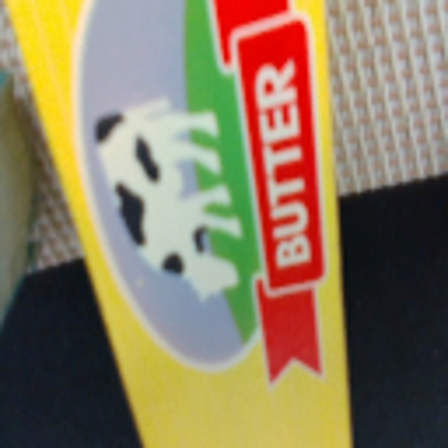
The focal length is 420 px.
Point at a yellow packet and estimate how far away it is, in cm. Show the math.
Position in the image: (190, 141)
Opposite edges: (79, 230), (334, 213)
Size in the image = √((334 - 79)² + (230 - 213)²) = 256 px
Real size ≈ 3.0 cm
Distance = focal length · real size / size in the image = 420 · 3.0 / 256 = 4.9 cm
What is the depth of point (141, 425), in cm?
6.4
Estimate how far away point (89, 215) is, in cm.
5.0
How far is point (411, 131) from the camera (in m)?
0.060
